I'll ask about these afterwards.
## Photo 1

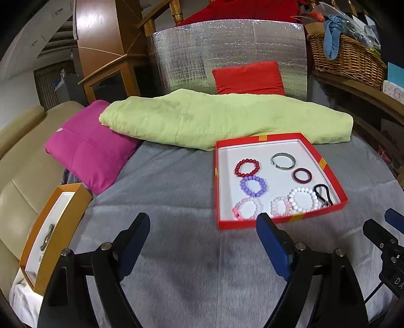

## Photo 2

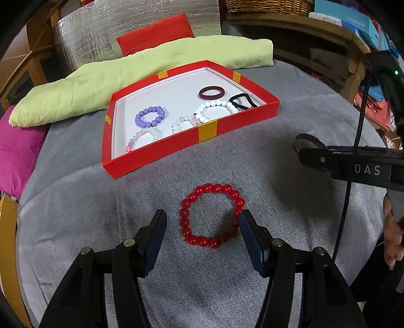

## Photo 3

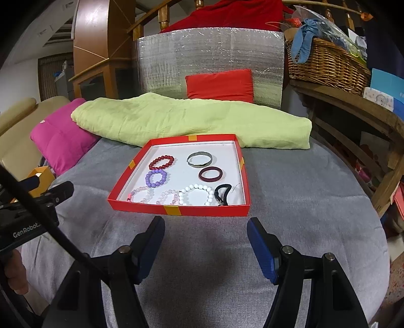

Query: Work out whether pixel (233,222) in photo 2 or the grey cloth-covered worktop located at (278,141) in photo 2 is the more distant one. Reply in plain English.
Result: The grey cloth-covered worktop located at (278,141) in photo 2, it's more distant.
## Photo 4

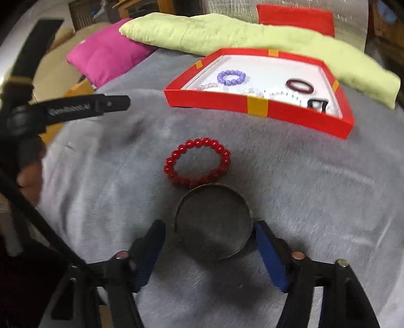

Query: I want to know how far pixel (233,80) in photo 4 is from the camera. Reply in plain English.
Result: 246 millimetres.
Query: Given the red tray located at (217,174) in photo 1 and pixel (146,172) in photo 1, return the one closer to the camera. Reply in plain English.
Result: The red tray located at (217,174) in photo 1 is nearer.
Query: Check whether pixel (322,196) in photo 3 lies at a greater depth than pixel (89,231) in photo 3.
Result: Yes
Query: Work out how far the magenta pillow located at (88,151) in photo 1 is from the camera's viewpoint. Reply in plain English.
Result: The magenta pillow located at (88,151) in photo 1 sits about 401 millimetres away.
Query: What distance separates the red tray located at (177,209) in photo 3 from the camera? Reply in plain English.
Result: Depth: 249 millimetres.
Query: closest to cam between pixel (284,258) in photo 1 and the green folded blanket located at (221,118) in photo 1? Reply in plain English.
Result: Pixel (284,258) in photo 1 is closest.
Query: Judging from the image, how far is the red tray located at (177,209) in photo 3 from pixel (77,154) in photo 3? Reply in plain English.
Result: Estimated: 514 millimetres.
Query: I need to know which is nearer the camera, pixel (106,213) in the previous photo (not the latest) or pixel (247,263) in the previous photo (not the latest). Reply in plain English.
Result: That would be pixel (247,263) in the previous photo (not the latest).
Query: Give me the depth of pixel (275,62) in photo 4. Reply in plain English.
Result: Around 305 millimetres.
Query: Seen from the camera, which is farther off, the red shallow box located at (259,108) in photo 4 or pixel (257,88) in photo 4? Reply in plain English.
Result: That's pixel (257,88) in photo 4.
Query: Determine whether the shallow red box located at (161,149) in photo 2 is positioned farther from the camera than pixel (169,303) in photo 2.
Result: Yes
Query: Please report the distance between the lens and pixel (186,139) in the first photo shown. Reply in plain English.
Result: Estimated at 436 millimetres.
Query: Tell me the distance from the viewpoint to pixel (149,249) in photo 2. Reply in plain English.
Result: 75 millimetres, roughly.
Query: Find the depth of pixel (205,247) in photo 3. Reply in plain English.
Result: I'd estimate 210 millimetres.
